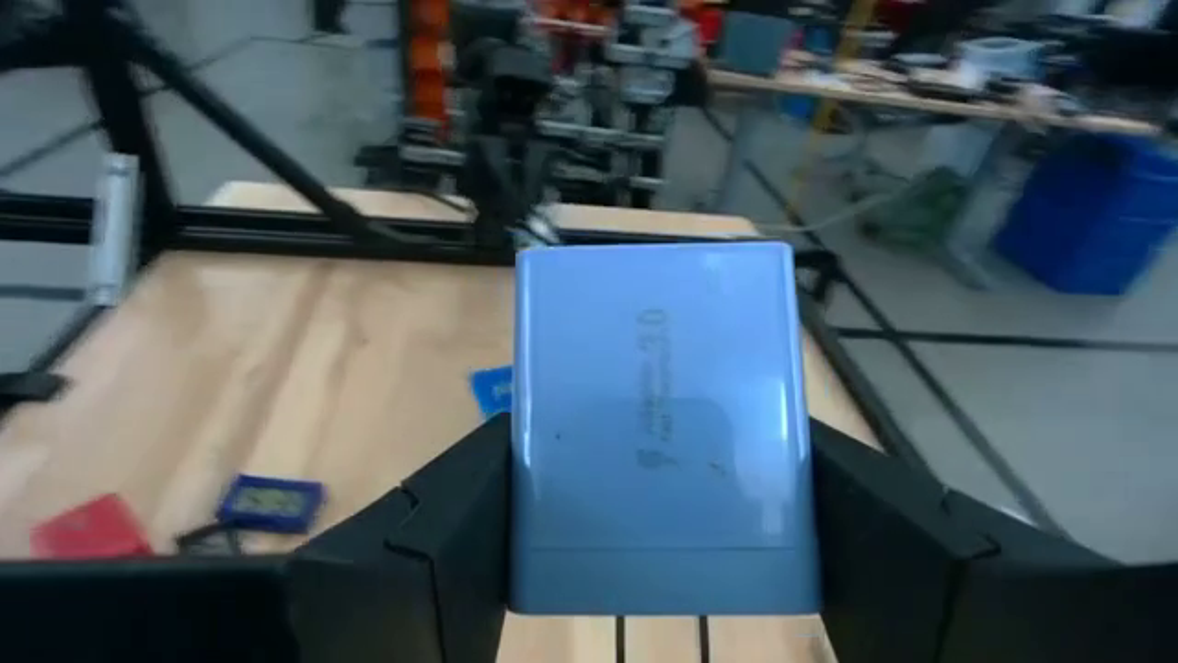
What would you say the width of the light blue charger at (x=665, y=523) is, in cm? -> 4.1 cm
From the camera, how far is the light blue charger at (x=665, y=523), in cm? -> 7.8 cm
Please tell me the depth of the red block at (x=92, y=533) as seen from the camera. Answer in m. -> 0.356 m
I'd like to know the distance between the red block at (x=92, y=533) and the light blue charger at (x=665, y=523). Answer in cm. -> 42.7 cm
